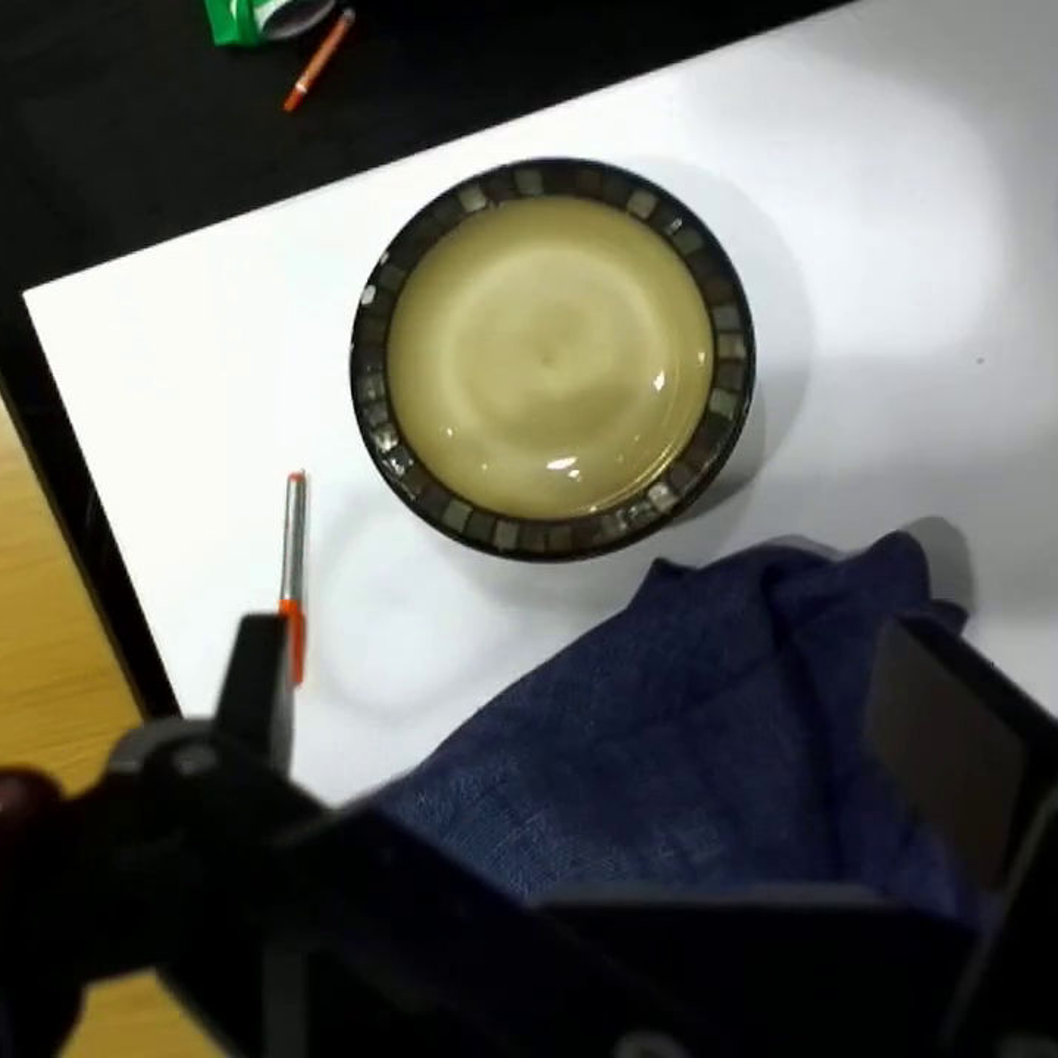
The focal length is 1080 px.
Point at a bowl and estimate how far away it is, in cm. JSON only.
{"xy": [551, 360], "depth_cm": 58.8}
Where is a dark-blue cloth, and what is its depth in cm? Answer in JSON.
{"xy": [676, 735], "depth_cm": 60.1}
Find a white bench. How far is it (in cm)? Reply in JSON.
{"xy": [191, 369], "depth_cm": 61.9}
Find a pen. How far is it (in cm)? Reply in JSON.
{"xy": [293, 572], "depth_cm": 64.3}
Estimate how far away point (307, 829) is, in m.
0.10
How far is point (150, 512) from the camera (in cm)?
64.6
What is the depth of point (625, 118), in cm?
56.3
